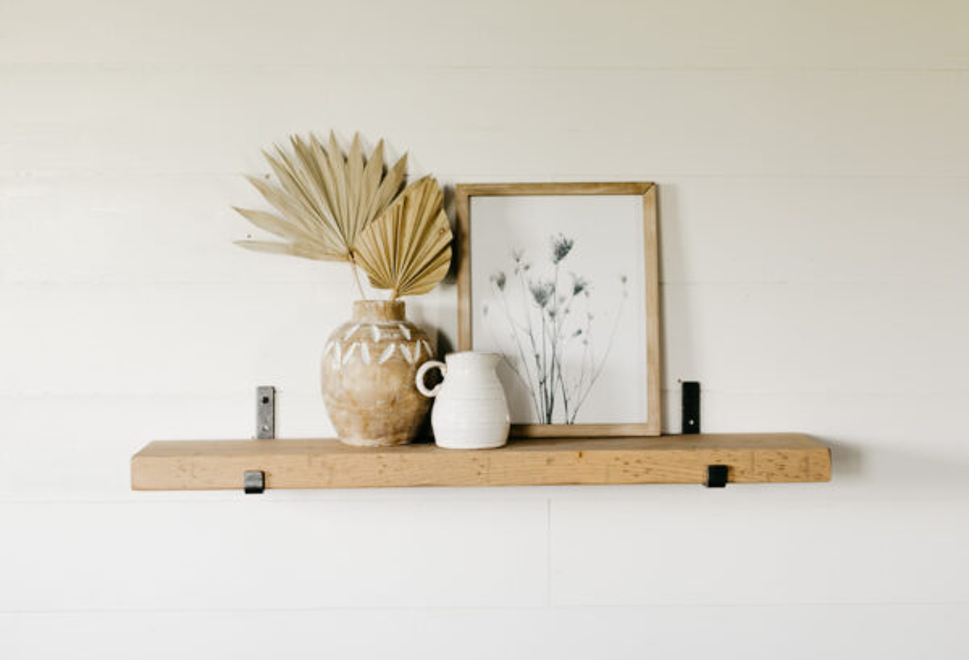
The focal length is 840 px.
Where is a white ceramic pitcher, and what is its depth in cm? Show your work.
Position in the image: (467, 402)
Endpoints: (453, 354), (482, 447)
Span in the image = sqrt((482 - 453)**2 + (447 - 354)**2) = 97 px
True span ~ 14.7 cm
Distance from the camera = focal length * true span / span in the image = 840 * 14.7 / 97 = 127.3 cm
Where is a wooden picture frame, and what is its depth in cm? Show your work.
Position in the image: (646, 283)
Endpoints: (517, 186), (646, 434)
Span in the image = sqrt((646 - 517)**2 + (434 - 186)**2) = 280 px
True span ~ 45.5 cm
Distance from the camera = focal length * true span / span in the image = 840 * 45.5 / 280 = 136.5 cm
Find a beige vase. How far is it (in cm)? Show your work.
Position in the image: (375, 376)
Endpoints: (372, 446), (378, 300)
Span in the image = sqrt((378 - 372)**2 + (446 - 300)**2) = 146 px
True span ~ 22.1 cm
Distance from the camera = focal length * true span / span in the image = 840 * 22.1 / 146 = 127.2 cm
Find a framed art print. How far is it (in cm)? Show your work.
Position in the image: (564, 302)
Endpoints: (528, 186), (606, 434)
Span in the image = sqrt((606 - 528)**2 + (434 - 186)**2) = 260 px
True span ~ 42.5 cm
Distance from the camera = focal length * true span / span in the image = 840 * 42.5 / 260 = 137.3 cm
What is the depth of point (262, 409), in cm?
136.7
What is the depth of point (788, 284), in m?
1.381
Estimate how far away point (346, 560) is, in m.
1.377
